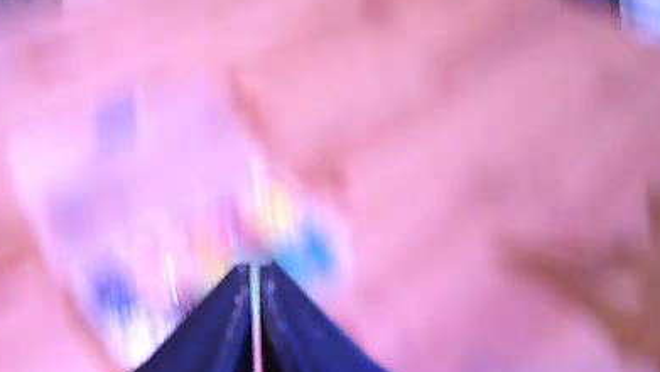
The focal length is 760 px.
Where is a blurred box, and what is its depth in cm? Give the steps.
Position in the image: (169, 215)
Opposite edges: (45, 256), (279, 169)
Apparent size = √((279 - 45)² + (256 - 169)²) = 250 px
True size ≈ 14.4 cm
Depth = focal length · true size / apparent size = 760 · 14.4 / 250 = 43.8 cm
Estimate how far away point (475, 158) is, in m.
0.479
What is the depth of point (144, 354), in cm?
33.0
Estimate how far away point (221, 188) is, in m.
0.433
